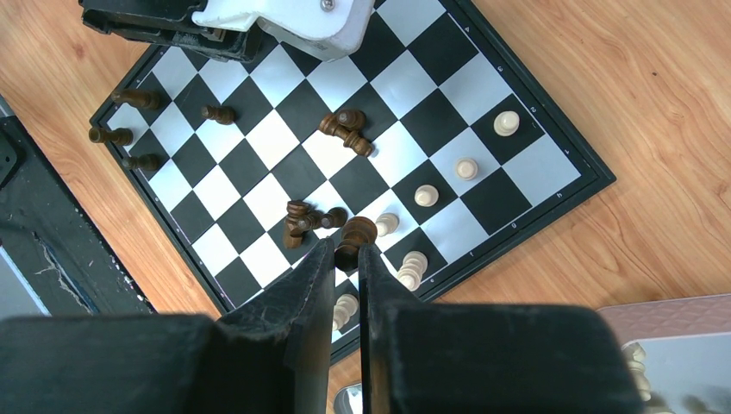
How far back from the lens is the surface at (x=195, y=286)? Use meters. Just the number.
0.364
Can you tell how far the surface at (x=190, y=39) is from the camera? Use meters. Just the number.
0.187
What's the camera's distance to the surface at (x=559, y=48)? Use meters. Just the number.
0.256
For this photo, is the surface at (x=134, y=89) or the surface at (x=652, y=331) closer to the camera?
surface at (x=652, y=331)
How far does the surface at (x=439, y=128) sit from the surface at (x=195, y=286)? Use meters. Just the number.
0.277
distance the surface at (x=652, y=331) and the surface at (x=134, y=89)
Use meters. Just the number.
0.412
